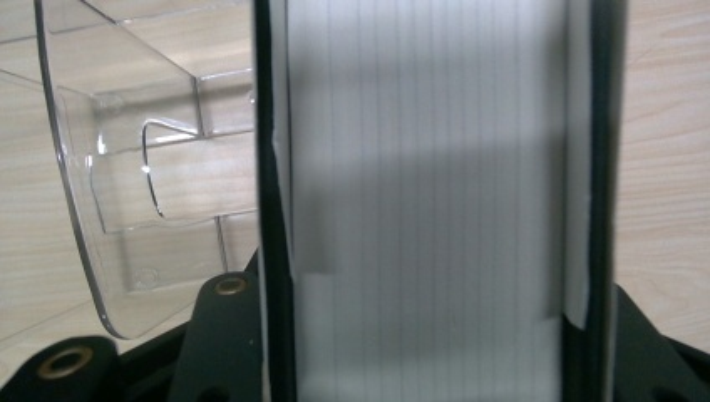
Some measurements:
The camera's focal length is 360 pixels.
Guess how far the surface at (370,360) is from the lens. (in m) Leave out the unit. 0.061
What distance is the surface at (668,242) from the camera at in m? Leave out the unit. 0.256
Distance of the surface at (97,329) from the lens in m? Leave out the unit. 0.258
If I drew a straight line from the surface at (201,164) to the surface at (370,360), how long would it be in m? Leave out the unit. 0.227
